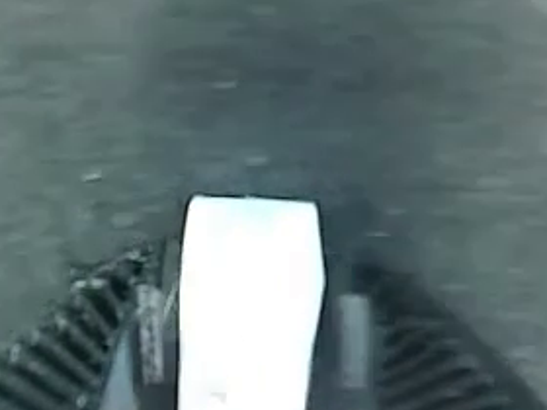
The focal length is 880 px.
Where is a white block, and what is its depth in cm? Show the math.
Pixel: (239, 395)
Edge pixels: (178, 377), (308, 383)
Apparent size = sqrt((308 - 178)^2 + (383 - 377)^2) = 130 px
Real size ≈ 1.7 cm
Depth = focal length * real size / apparent size = 880 * 1.7 / 130 = 11.5 cm
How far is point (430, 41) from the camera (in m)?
0.100
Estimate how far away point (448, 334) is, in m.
0.108
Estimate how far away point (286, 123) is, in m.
0.107
